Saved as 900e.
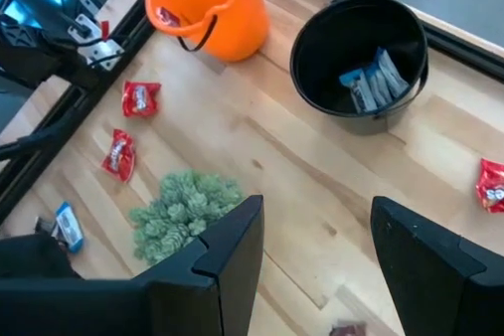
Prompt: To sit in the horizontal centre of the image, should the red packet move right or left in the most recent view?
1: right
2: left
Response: 1: right

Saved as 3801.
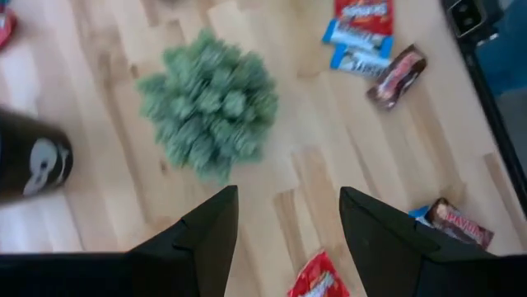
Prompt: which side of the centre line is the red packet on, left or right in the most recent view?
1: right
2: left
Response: 1: right

